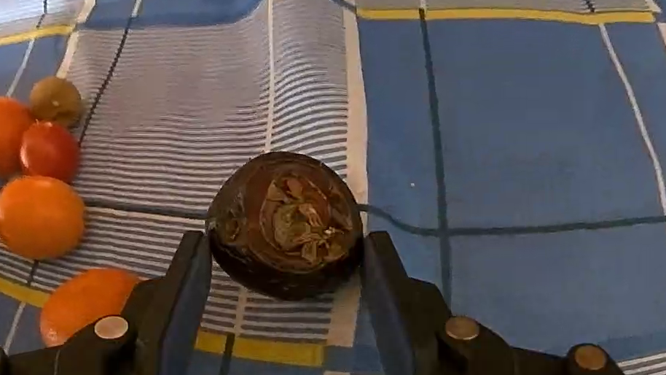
**Question:** to bring the red tomato @ <49, 152> to the dark brown round fruit @ <284, 227>, closer to camera or farther from camera?
**Answer:** closer

**Question:** With the red tomato @ <49, 152> as reference, answer right or left: where is the dark brown round fruit @ <284, 227> in the image?
**Answer:** right

**Question:** Regarding the picture, is the red tomato @ <49, 152> down or up from the dark brown round fruit @ <284, 227>?
**Answer:** up

**Question:** Does the dark brown round fruit @ <284, 227> have a width smaller than 0.02 m? Reply YES or NO.
**Answer:** NO.

